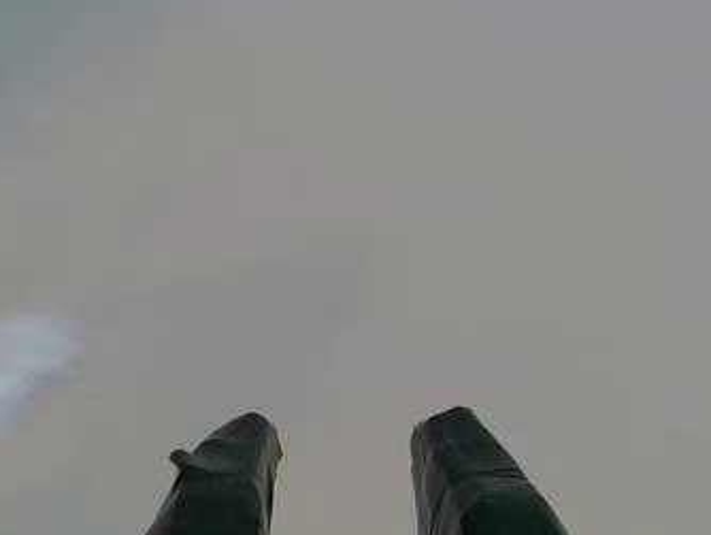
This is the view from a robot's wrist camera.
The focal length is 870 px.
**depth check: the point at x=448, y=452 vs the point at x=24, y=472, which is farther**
The point at x=24, y=472

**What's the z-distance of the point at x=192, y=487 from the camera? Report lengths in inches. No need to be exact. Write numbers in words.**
Three inches

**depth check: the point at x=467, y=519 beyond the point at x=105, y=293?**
No

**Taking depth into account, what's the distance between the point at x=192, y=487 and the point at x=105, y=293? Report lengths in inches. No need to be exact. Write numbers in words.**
Ten inches

